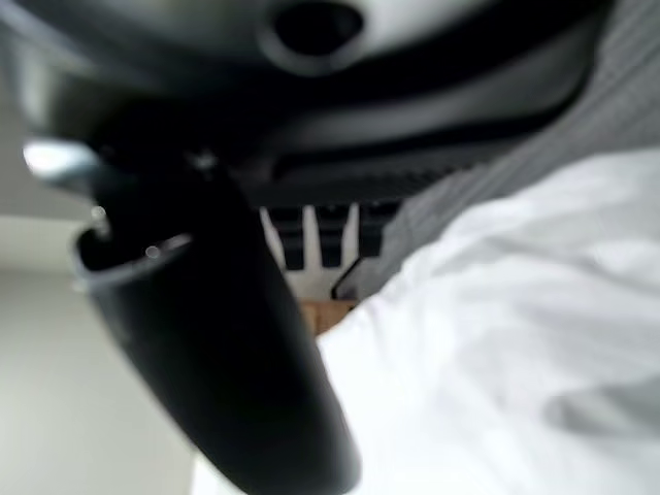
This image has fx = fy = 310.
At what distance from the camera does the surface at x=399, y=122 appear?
It's about 5.7 cm away.
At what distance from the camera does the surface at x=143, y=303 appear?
It's about 6.5 cm away.
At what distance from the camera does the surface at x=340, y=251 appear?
It's about 13.6 cm away.
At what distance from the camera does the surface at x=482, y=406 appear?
It's about 21.2 cm away.
